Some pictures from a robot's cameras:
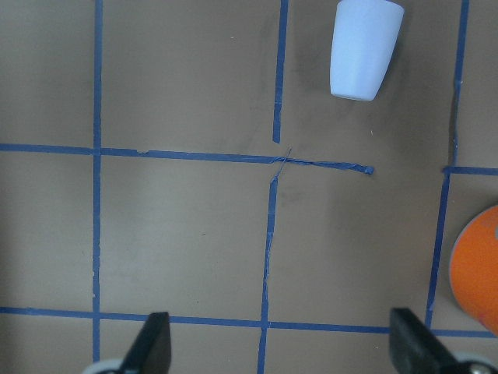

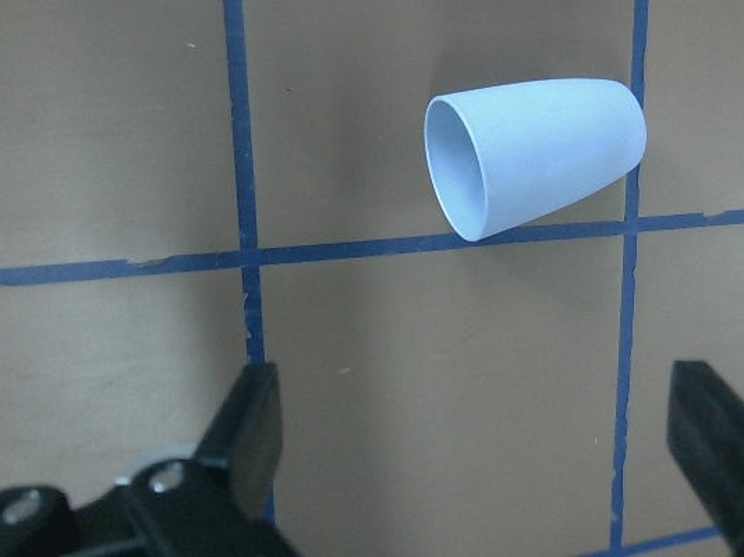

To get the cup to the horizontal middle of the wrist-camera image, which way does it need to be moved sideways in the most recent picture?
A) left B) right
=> A)
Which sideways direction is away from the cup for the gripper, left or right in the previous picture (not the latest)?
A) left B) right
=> A)
